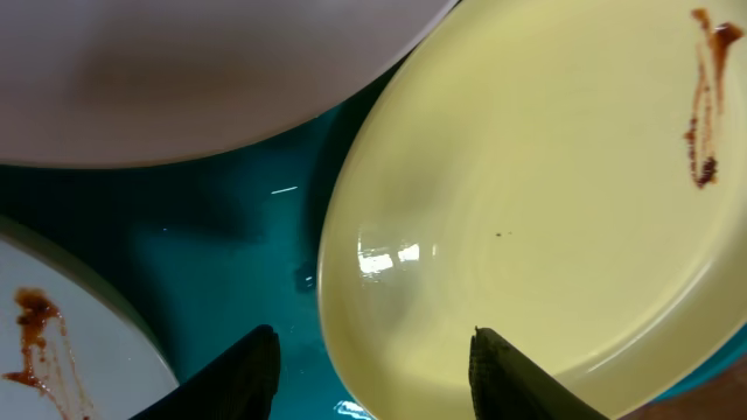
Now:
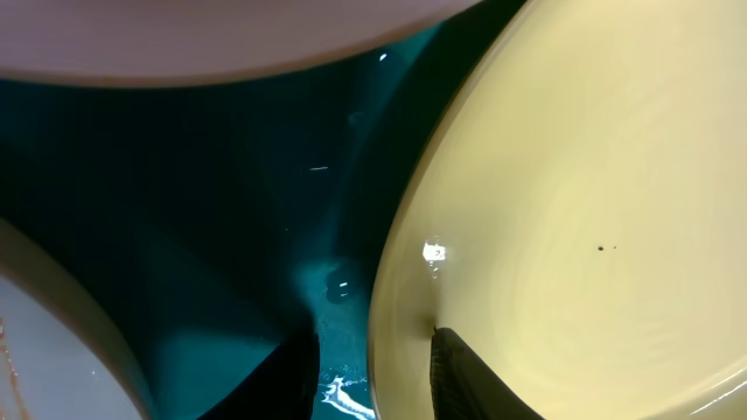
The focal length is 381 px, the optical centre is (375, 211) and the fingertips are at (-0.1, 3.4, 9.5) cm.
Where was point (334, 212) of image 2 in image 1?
[294, 222]
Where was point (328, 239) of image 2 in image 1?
[292, 244]
